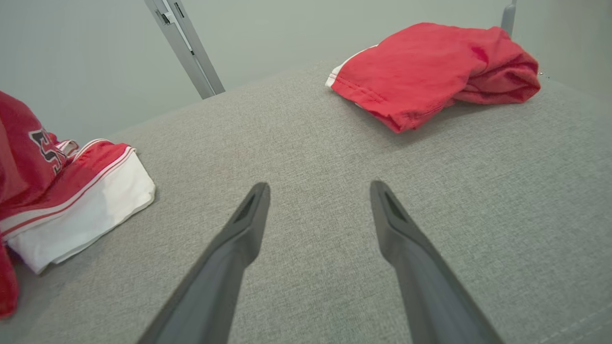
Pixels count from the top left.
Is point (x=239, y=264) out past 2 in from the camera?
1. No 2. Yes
2.
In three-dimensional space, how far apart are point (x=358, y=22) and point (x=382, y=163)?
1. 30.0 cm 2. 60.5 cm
2.
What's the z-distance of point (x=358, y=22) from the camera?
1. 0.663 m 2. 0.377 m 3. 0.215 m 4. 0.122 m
1.
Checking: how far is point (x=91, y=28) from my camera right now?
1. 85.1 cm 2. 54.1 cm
2.
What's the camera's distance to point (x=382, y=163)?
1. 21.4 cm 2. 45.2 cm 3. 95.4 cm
1.
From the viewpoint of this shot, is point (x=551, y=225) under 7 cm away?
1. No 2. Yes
1.
